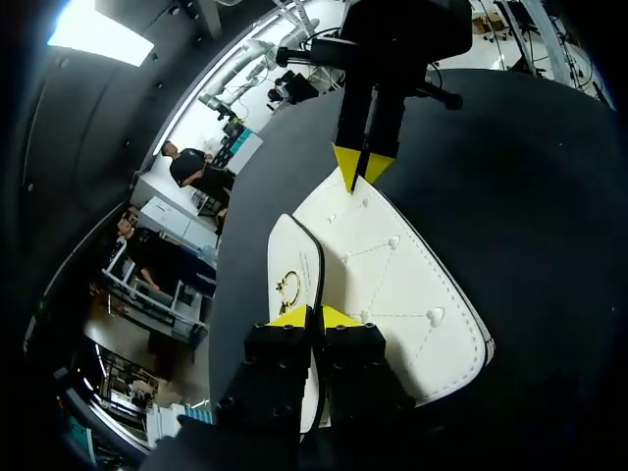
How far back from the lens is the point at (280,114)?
68.6 inches from the camera.
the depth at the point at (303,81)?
Its depth is about 138.7 inches.
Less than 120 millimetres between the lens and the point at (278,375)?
yes
